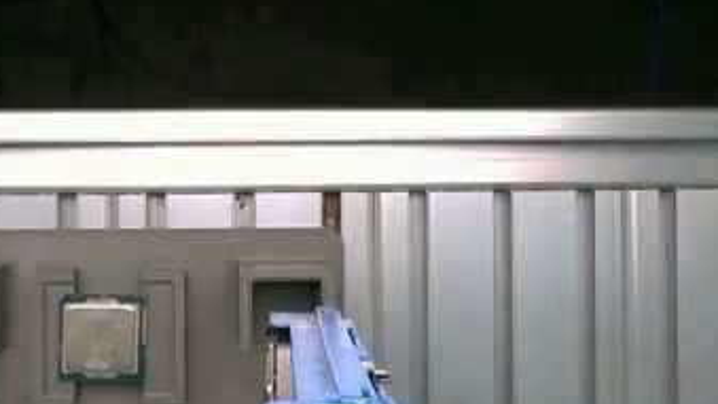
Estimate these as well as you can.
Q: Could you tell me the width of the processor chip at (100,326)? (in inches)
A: 1.3 in
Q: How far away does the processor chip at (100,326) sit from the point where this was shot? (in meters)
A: 0.358 m
